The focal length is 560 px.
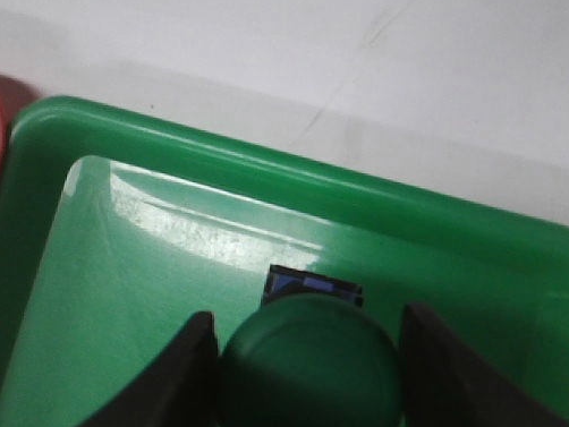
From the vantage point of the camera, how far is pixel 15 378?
0.253m

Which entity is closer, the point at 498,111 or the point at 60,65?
the point at 498,111

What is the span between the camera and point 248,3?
0.251 m

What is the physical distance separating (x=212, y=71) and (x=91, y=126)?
0.058m

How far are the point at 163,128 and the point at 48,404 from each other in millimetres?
131

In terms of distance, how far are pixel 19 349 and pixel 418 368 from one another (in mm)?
212

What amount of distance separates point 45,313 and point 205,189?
89 millimetres

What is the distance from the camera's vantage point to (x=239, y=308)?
0.243m

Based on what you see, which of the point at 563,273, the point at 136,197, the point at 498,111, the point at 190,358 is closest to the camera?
the point at 190,358

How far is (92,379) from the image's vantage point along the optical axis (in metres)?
0.249

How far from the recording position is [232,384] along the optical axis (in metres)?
0.106

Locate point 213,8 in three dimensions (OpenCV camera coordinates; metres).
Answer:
(-0.032, -0.093, 0.253)

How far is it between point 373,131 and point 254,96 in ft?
0.181

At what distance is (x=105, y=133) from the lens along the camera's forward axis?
23.2cm

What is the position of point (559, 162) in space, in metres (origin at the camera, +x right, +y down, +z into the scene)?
(0.113, -0.021, 0.227)

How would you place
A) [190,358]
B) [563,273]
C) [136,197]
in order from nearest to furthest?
1. [190,358]
2. [563,273]
3. [136,197]

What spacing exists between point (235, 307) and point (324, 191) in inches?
2.62

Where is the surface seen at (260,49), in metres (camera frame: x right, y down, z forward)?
(-0.011, -0.074, 0.249)

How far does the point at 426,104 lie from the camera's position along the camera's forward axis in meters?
0.236

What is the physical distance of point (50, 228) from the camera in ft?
0.840

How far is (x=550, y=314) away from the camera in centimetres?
21.8

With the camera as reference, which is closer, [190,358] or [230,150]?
[190,358]

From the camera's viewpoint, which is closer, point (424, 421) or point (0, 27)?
point (424, 421)
